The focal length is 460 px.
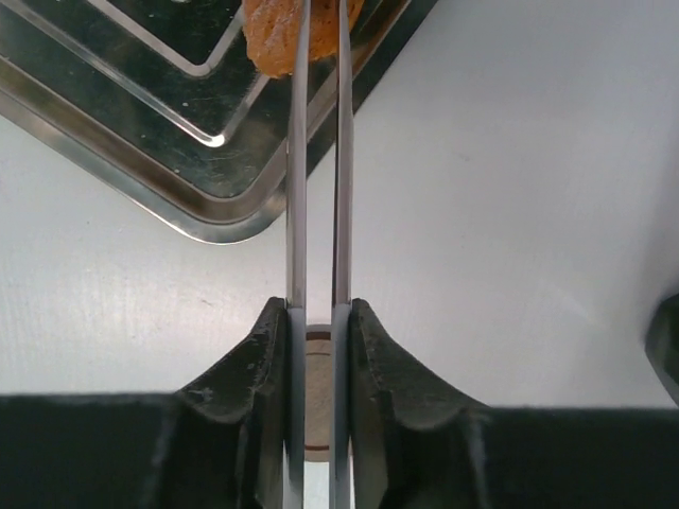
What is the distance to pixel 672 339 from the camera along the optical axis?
0.236 m

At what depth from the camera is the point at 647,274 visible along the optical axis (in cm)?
24.9

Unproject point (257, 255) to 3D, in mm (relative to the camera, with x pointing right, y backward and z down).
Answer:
(-43, -239, 0)

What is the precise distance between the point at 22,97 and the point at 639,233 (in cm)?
30.9

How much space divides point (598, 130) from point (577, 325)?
4.19 inches

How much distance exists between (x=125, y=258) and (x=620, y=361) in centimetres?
28.4

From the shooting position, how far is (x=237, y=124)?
0.215 metres

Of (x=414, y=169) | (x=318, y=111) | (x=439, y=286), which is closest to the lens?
(x=318, y=111)

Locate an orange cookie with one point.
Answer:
[272,37]

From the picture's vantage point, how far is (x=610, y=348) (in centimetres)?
26.5

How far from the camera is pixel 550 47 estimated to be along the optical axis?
0.208 m

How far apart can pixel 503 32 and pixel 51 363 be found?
0.293 m

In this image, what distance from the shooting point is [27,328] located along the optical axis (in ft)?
0.814

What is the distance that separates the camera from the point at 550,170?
22.7cm

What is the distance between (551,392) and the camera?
0.904 ft

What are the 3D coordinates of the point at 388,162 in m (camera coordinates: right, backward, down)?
(0.024, -0.224, -0.045)

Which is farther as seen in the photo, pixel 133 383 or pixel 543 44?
pixel 133 383

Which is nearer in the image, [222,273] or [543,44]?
[543,44]
